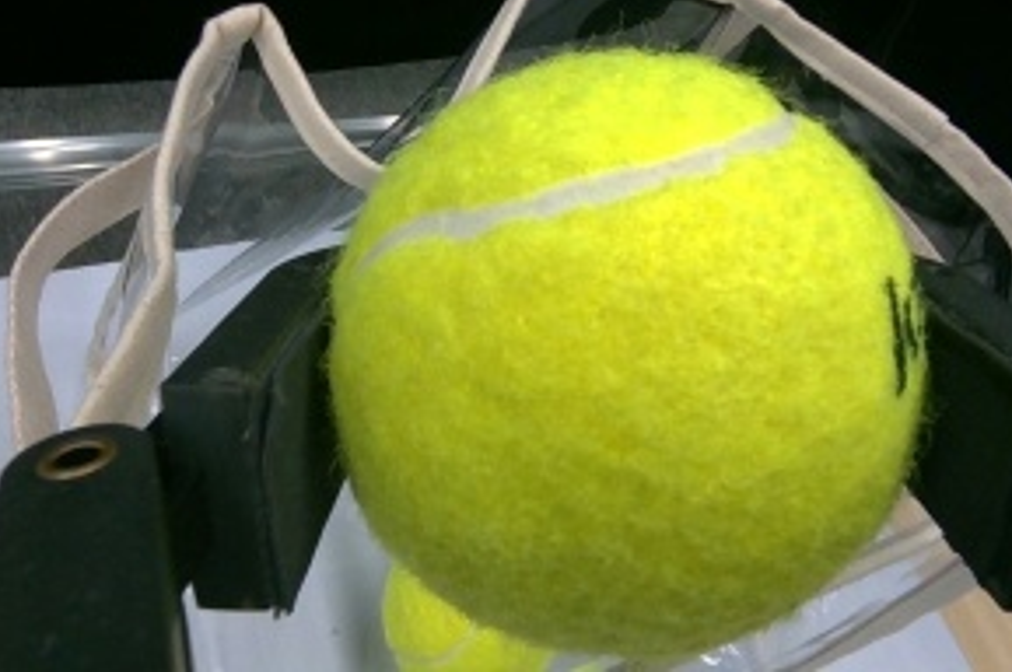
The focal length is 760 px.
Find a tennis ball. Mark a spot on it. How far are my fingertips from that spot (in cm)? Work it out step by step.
Where the fingertips would meet: at (605, 295), depth ≈ 11.2 cm
Tennis ball: at (632, 358), depth ≈ 6.4 cm
Forward = object depth - fingertip depth = 6.4 - 11.2 = -4.8 cm
Right of the fingertips ≈ -0.2 cm
Down from the fingertips ≈ 0.3 cm
Total distance = √(forward² + right² + down²) = √((-4.8)² + (-0.2)² + 0.3²) = 4.8 cm
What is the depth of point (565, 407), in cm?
6.5
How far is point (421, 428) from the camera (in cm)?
7.1
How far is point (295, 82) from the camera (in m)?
0.196
